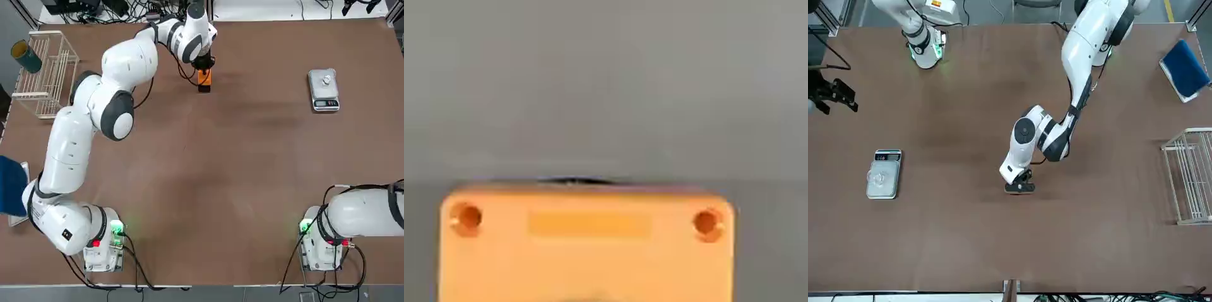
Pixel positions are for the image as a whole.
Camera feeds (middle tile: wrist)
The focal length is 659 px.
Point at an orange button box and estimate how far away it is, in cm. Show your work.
Position in the image: (502, 281)
Edge pixels: (438, 299), (732, 299)
Apparent size = 732 - 438 = 294 px
True size ~ 7.4 cm
Distance from the camera = focal length * true size / apparent size = 659 * 7.4 / 294 = 16.6 cm
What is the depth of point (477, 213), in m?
0.17
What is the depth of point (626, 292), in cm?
16.6
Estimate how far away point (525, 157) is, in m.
0.23
